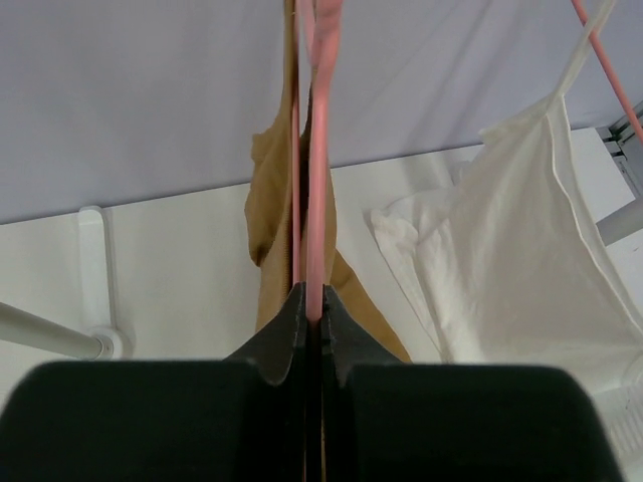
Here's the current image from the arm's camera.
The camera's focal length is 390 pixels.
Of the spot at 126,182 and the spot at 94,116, the spot at 126,182 is lower.
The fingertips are 34.8 centimeters off the table.
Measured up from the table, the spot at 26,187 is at 7.1 centimeters.
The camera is 49.3 centimeters above the table.
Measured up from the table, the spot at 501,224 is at 14.6 centimeters.
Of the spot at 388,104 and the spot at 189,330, the spot at 189,330 is lower.
